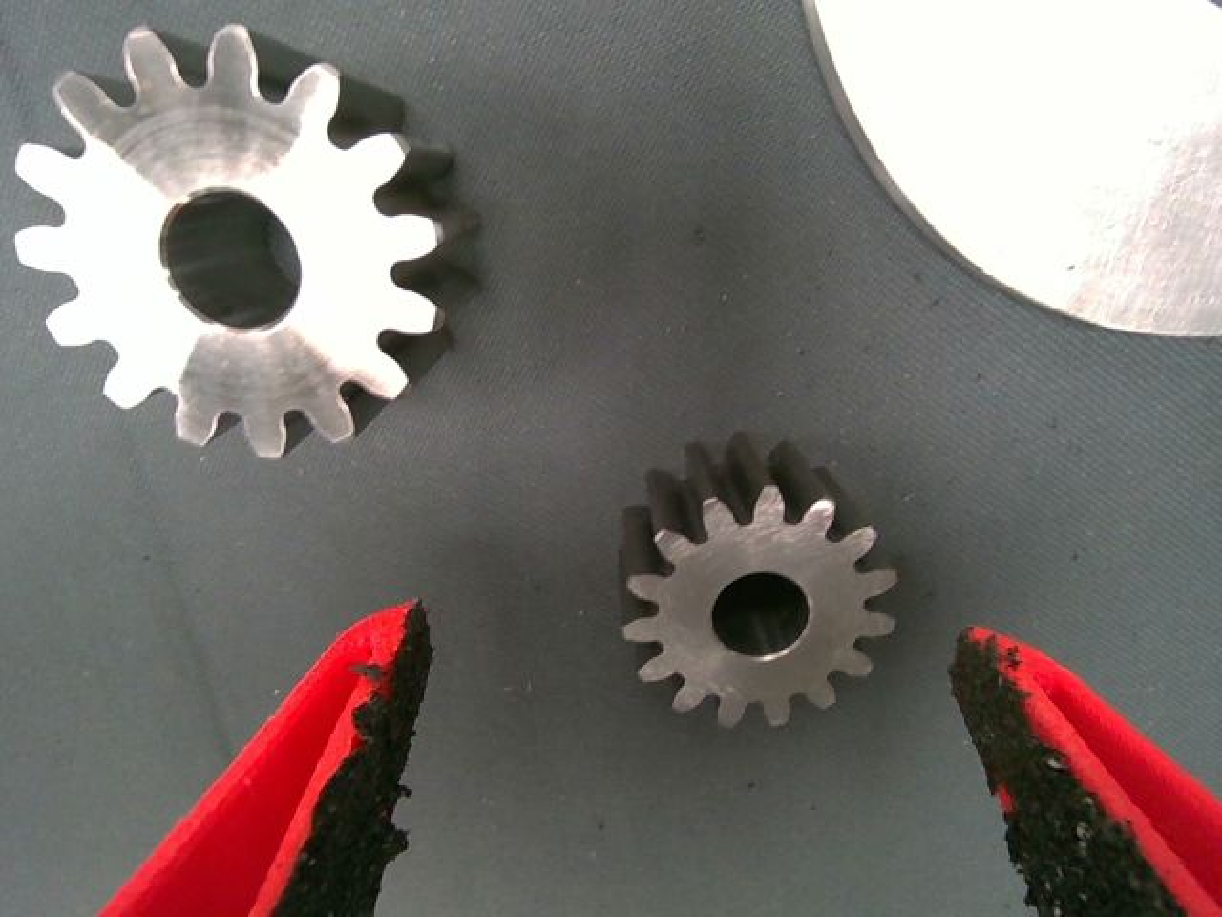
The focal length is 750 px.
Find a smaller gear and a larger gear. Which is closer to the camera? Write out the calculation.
Smaller gear: pixel (762, 608), depth ≈ 12.5 cm
Larger gear: pixel (230, 258), depth ≈ 9.6 cm
Comparison: 9.6 < 12.5
Answer: larger gear
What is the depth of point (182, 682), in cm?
14.6
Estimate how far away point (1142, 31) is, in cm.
10.2
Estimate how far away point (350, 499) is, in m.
0.133
